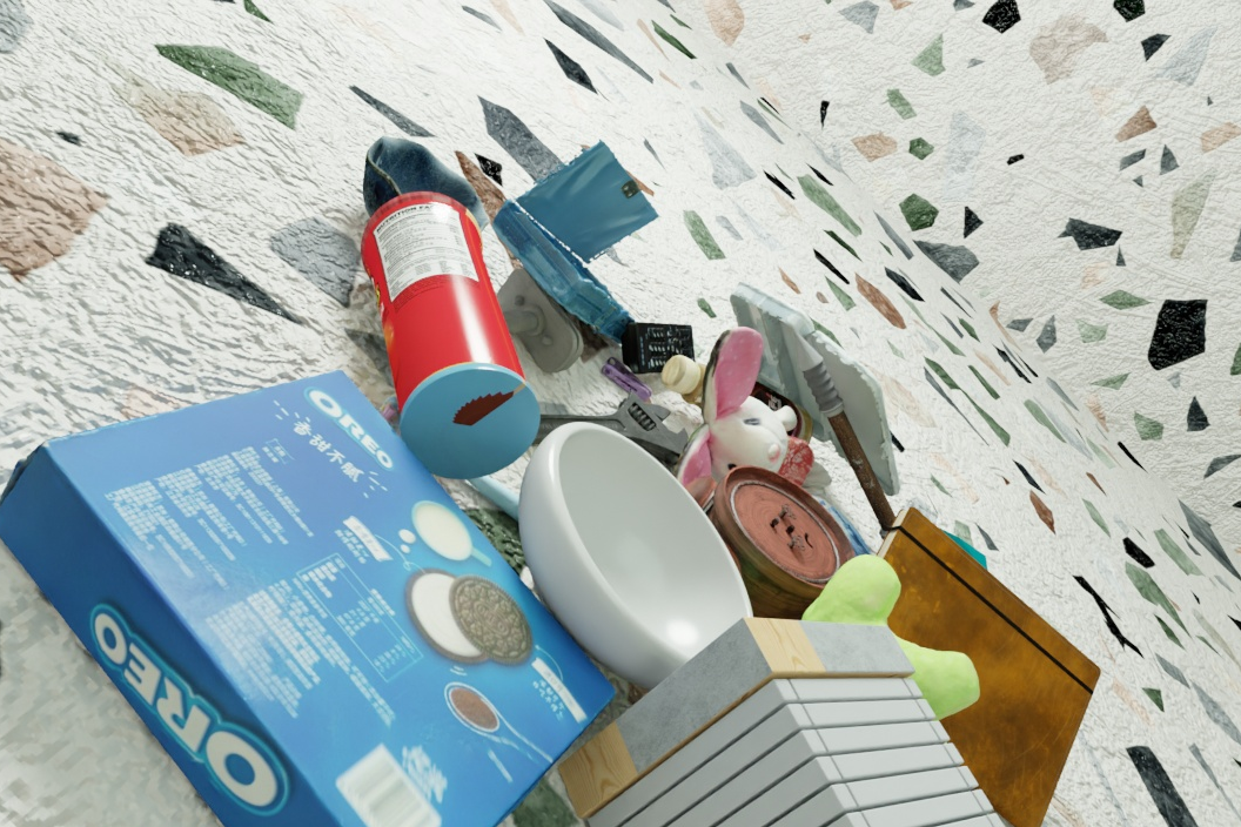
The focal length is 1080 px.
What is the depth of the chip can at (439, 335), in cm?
69.6
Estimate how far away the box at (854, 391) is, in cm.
102.3
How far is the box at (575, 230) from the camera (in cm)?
89.1
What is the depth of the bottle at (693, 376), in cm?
100.4
